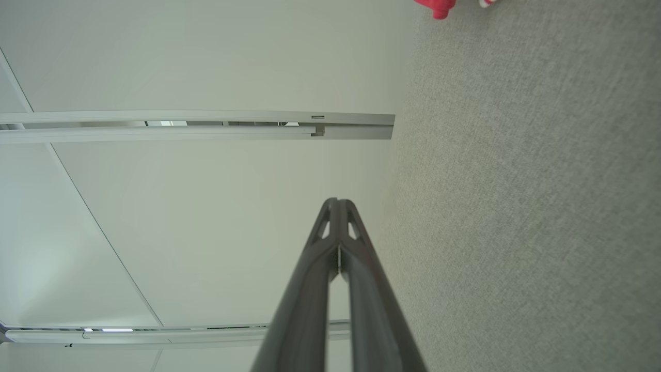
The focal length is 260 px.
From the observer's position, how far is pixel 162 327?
1.135m

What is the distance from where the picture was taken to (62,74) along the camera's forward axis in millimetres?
614

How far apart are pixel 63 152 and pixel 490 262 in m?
1.024

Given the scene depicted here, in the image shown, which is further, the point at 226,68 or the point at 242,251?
the point at 242,251

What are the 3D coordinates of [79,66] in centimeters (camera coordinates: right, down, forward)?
(-62.7, -29.8, 60.7)

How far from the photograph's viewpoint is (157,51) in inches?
23.63

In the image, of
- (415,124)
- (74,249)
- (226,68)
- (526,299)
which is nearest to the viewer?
(526,299)

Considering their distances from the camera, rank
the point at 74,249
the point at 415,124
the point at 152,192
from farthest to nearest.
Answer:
the point at 74,249
the point at 152,192
the point at 415,124

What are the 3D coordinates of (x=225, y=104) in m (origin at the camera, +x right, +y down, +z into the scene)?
(-0.277, -0.217, 0.675)

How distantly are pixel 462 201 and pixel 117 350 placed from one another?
1.583 meters

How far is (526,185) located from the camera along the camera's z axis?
148 millimetres

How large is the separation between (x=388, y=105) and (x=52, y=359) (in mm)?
1770

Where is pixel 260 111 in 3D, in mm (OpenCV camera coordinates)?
(-188, -201, 687)

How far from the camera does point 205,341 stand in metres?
1.146

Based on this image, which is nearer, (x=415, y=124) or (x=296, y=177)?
(x=415, y=124)

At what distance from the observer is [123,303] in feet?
3.415

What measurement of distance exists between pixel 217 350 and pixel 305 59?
4.066 ft

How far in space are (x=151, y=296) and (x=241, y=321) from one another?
1.265ft

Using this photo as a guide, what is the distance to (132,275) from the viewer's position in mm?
954

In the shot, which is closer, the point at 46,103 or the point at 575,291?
the point at 575,291

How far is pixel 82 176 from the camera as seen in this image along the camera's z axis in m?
0.736

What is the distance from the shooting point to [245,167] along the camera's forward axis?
0.752 metres

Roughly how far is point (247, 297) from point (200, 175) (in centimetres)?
57.3
